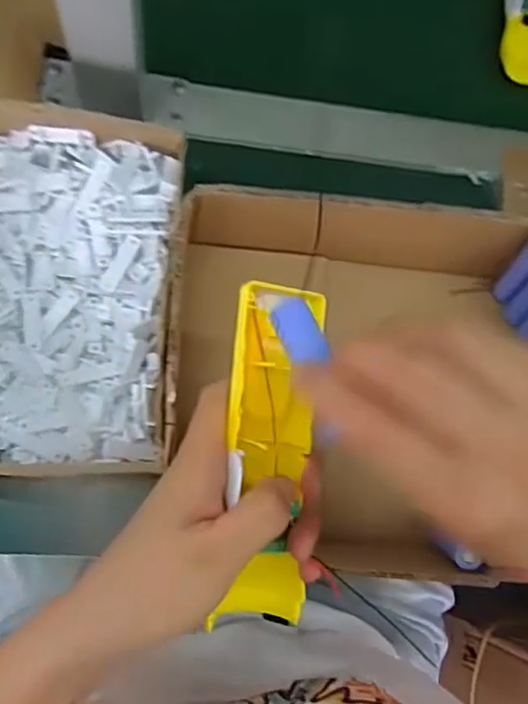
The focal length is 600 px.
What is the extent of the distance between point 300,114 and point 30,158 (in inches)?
8.00

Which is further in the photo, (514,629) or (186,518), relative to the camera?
(514,629)

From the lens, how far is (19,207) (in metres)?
0.38

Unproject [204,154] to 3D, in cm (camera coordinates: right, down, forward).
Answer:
(-4.2, -13.6, 45.4)

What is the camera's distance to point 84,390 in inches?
14.28

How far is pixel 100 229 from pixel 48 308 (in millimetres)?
59

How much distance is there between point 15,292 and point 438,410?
289 mm

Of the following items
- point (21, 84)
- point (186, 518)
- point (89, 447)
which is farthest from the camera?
point (21, 84)

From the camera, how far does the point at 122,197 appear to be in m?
0.38

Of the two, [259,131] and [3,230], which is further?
[259,131]

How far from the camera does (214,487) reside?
10.30 inches

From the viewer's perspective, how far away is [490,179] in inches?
19.02

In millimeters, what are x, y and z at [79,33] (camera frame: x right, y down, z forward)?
(-104, -176, 372)

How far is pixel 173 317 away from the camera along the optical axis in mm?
353

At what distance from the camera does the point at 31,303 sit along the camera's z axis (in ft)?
1.27

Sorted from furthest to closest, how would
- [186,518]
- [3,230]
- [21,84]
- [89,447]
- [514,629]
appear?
[514,629], [21,84], [3,230], [89,447], [186,518]

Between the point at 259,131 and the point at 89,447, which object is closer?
the point at 89,447

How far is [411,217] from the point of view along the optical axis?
1.330 feet

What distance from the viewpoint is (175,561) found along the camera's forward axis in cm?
23.5

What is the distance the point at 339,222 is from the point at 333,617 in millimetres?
287

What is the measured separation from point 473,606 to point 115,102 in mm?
822

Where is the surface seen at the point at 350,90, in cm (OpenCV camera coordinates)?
(8.6, -25.2, 63.7)

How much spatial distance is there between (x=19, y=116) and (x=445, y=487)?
330 millimetres
